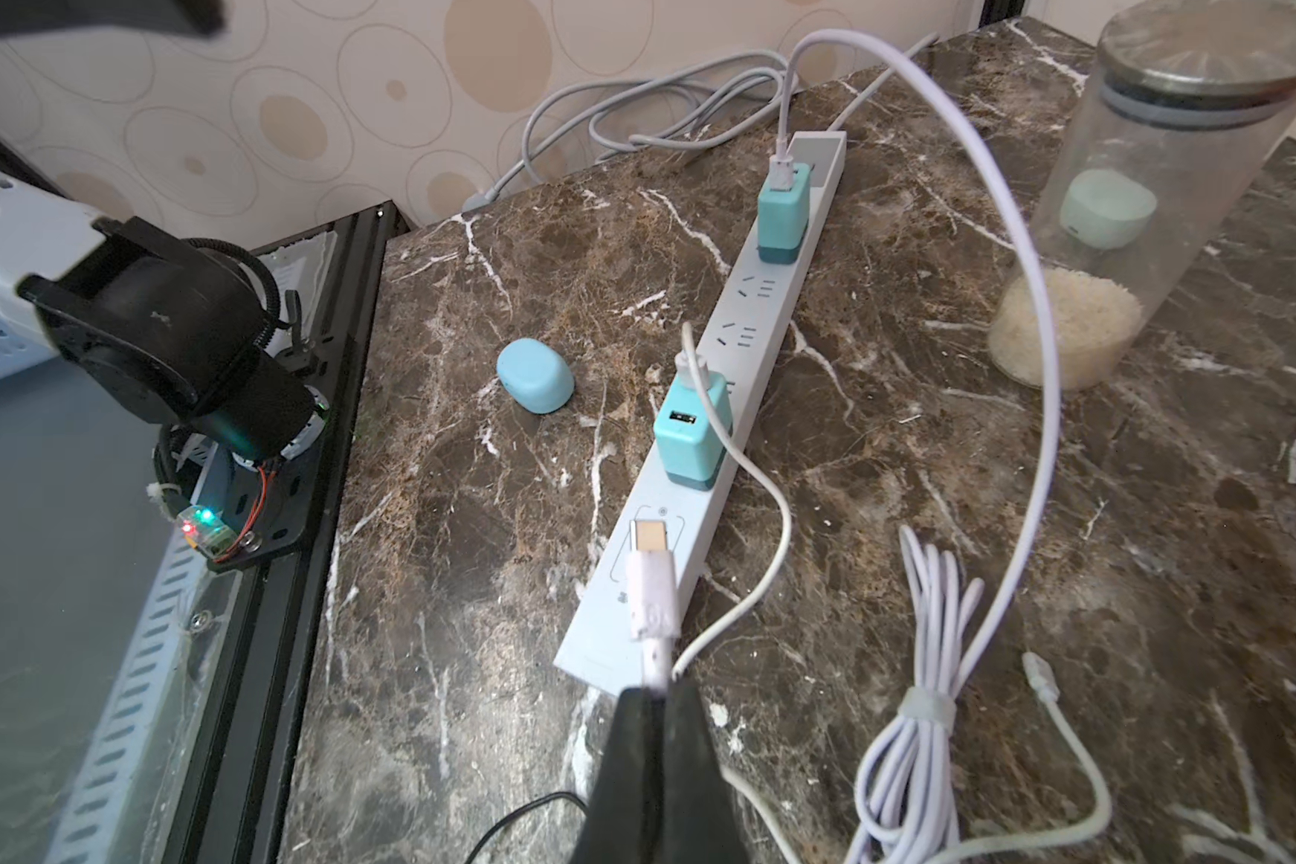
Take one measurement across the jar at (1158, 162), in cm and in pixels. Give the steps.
True size ≈ 7.2 cm
Opposite edges: (1080, 103), (1226, 214)
Apparent size = √((1226 - 1080)² + (214 - 103)²) = 183 px
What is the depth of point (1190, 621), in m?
0.212
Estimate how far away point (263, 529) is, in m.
0.334
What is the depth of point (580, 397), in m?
0.355
